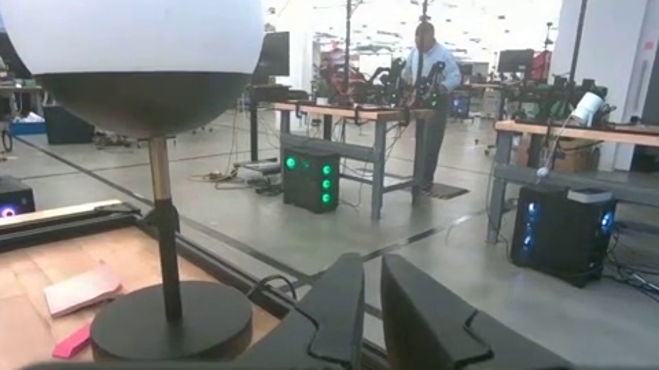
Does the small pink block near (65, 350) appear on the right-hand side relative to the gripper?
=> nope
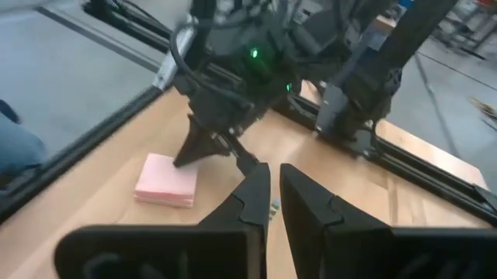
Does the small pink block near (166, 183) appear on the right-hand side relative to the gripper?
=> nope
